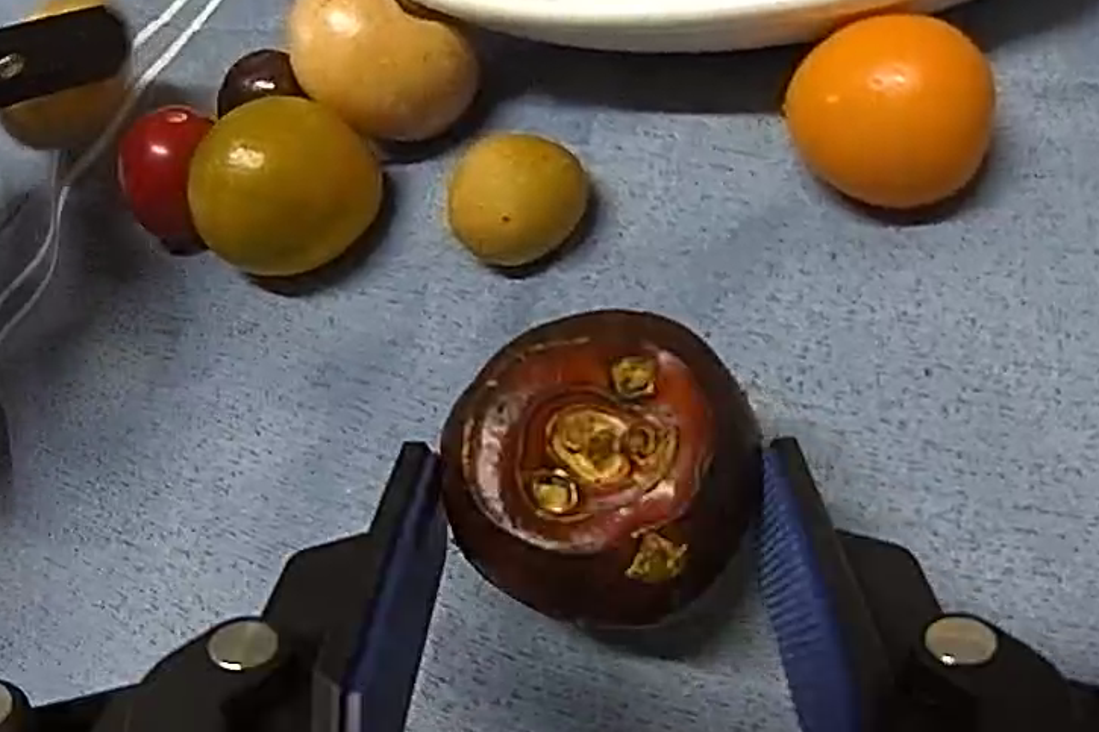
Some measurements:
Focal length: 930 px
Measure the width of the dark brown-red fruit at <602, 506> from the image. Give it in m. Use a full sentence.

For the dark brown-red fruit at <602, 506>, the width is 0.040 metres.

Please tell me whether the dark brown-red fruit at <602, 506> or the lone orange at <889, 108> is farther from the camera. Use a full sentence.

Depth comparison of the dark brown-red fruit at <602, 506> and the lone orange at <889, 108>: the farther is the lone orange.

